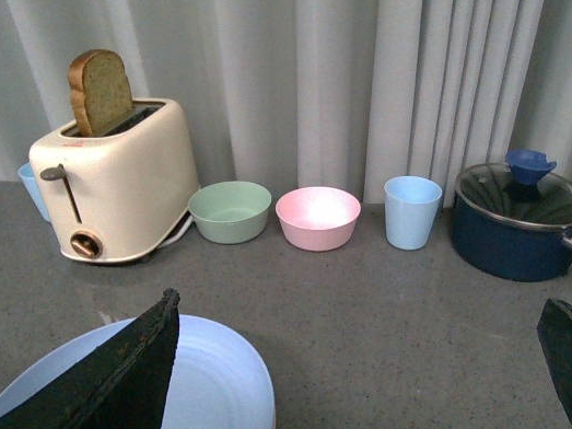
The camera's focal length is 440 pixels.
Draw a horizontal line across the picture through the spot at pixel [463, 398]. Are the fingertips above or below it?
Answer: Above.
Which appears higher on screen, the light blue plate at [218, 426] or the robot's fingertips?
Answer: The robot's fingertips.
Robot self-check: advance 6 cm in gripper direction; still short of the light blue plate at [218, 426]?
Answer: Yes.
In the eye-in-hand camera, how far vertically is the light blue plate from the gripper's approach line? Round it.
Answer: 26 cm down.
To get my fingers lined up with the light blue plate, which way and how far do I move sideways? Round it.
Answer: 9 cm left.
